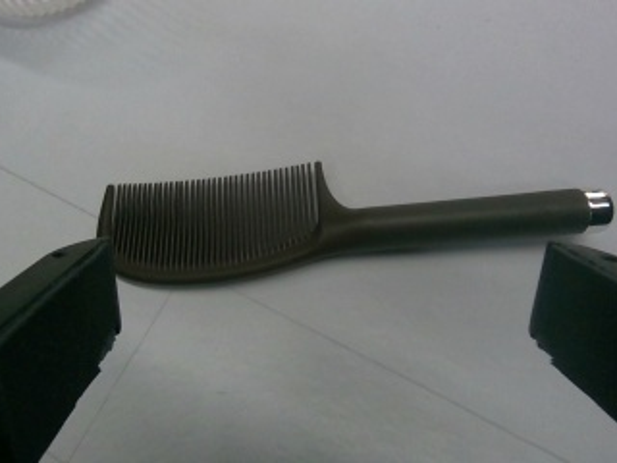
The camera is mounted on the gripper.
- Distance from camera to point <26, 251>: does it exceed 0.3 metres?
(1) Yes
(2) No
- 2
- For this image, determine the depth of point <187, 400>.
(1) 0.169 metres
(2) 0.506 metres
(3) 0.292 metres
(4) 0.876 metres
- 1
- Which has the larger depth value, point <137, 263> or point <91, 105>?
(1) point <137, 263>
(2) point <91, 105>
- 2
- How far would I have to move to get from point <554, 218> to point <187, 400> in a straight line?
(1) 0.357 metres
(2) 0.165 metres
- 2
